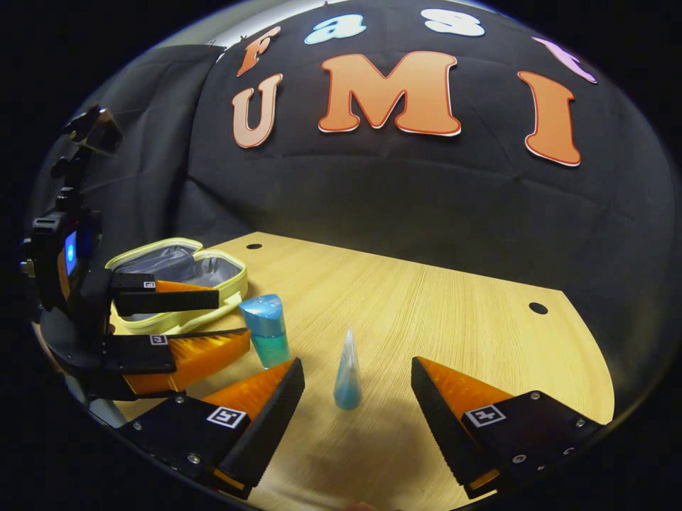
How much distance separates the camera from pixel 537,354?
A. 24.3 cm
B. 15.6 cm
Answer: A
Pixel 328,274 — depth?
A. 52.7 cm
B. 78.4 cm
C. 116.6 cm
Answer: A
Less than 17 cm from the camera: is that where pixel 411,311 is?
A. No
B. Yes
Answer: A
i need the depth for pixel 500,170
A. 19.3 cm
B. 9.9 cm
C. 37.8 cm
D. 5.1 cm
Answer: C
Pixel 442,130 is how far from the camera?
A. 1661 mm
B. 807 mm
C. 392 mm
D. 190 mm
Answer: C
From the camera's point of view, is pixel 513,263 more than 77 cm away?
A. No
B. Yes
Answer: A
